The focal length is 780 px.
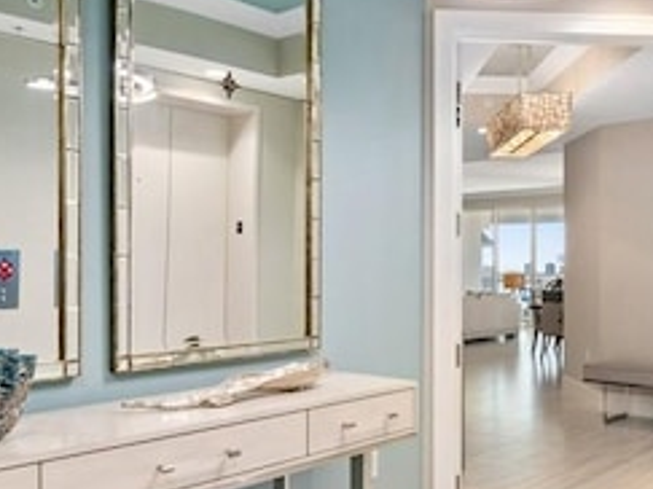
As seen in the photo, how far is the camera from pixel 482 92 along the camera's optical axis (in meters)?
7.04

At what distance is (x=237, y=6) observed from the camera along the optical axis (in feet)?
9.36

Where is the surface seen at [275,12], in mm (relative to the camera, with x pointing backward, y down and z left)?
(-2972, -859, 174)

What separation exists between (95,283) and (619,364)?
518 cm

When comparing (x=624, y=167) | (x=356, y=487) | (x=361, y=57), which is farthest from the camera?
(x=624, y=167)

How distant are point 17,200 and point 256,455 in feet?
3.21

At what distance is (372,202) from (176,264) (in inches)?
39.8

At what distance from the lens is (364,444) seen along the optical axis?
2519 mm

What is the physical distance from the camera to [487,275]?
16701 millimetres

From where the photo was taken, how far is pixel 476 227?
16492mm

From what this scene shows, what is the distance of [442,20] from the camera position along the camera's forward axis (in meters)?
3.60

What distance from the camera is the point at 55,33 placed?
2351mm

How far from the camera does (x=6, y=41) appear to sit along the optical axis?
2.29 m

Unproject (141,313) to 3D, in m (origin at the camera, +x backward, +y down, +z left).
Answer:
(-2.52, 0.22, 0.57)

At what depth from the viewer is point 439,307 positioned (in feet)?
11.6

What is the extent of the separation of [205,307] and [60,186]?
0.63 metres

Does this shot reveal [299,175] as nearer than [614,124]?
Yes

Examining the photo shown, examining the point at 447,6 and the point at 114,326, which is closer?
the point at 114,326

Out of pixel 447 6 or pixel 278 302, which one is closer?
pixel 278 302

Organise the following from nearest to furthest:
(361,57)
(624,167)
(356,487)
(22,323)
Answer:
(22,323) < (356,487) < (361,57) < (624,167)

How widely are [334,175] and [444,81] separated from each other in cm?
80

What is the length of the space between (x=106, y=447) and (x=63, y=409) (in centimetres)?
48

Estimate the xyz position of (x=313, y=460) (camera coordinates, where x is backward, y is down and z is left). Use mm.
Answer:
(-2365, 661, 32)
